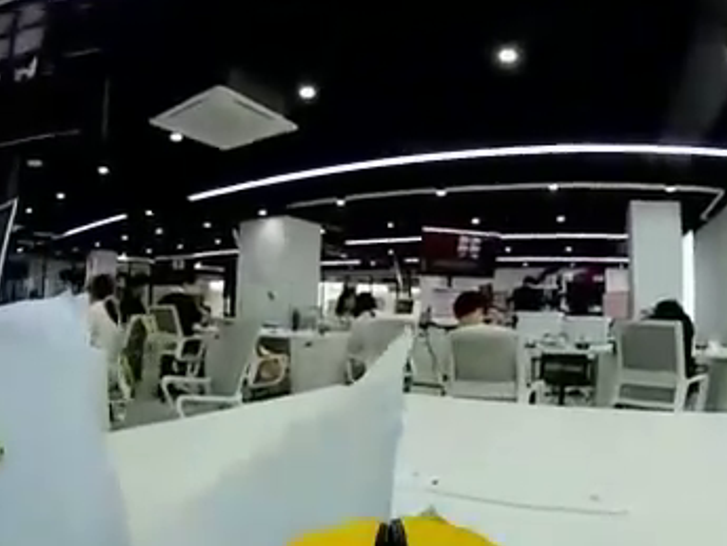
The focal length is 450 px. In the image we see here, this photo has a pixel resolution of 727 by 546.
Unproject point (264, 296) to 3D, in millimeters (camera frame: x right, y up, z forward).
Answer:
(-1121, -250, 4944)

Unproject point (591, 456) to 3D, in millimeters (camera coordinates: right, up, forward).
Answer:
(342, -270, 562)

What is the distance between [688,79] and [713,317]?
3.29 meters

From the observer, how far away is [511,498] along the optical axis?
439 mm

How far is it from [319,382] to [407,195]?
98.87 inches

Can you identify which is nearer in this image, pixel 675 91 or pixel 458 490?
pixel 458 490

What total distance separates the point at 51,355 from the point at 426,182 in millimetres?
4852

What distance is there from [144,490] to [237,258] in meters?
4.75

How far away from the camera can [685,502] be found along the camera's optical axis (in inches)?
14.10

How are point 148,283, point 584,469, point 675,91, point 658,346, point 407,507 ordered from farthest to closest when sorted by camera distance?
point 148,283 > point 675,91 > point 658,346 > point 584,469 > point 407,507

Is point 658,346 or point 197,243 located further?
point 197,243

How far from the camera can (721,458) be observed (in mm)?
469

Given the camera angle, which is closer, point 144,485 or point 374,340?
point 144,485

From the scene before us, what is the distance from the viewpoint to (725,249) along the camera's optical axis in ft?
13.37

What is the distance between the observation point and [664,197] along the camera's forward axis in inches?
185.16

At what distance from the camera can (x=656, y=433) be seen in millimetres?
648

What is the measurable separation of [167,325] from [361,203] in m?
2.58

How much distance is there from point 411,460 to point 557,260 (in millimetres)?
5079

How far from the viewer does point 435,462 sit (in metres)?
0.58

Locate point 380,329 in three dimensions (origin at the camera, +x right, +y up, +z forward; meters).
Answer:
(0.143, -0.484, 3.760)

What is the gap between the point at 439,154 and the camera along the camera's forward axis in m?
4.40

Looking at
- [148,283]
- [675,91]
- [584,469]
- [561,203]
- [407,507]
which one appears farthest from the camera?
[561,203]

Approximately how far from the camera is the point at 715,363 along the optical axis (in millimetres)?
2530
